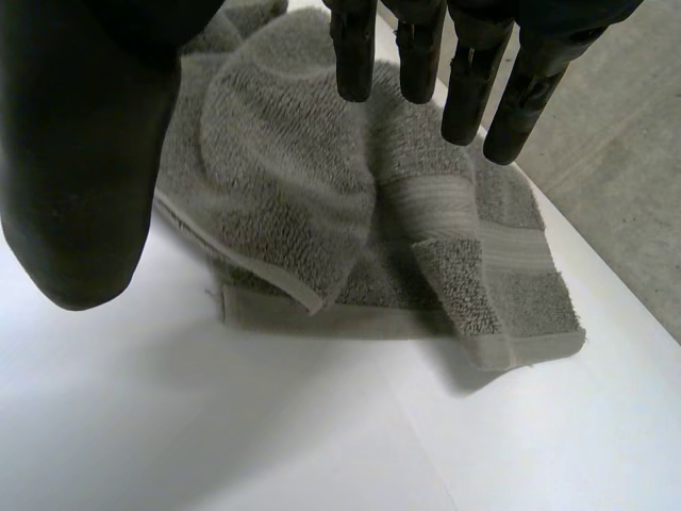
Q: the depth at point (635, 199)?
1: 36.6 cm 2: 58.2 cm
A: 2
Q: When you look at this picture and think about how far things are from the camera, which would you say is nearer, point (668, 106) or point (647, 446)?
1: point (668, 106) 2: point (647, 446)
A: 2
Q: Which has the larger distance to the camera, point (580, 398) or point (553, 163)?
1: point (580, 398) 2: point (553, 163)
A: 2
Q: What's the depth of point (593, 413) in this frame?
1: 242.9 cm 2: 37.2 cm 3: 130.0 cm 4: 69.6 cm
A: 2
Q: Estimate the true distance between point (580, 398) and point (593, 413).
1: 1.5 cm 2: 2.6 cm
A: 1
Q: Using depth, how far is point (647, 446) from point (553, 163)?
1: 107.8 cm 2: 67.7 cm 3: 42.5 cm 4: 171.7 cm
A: 3
